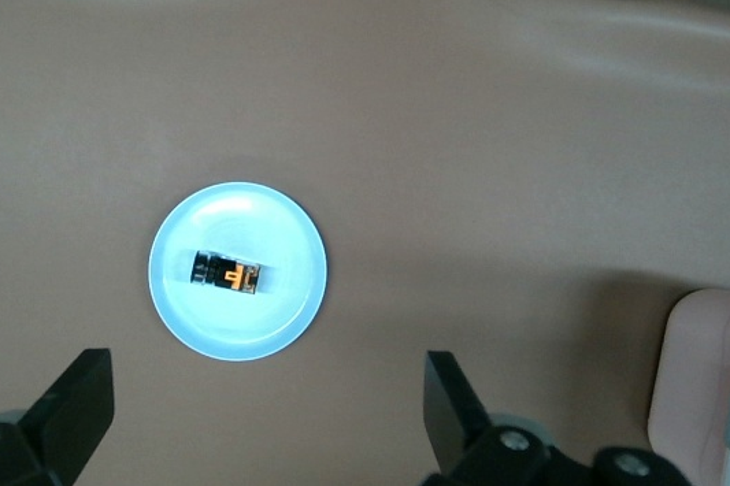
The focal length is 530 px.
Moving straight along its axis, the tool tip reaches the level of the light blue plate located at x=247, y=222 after 0.405 metres.
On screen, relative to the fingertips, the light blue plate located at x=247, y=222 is higher.
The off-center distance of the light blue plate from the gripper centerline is 0.049 metres to the left.
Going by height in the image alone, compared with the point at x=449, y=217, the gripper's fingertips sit lower.
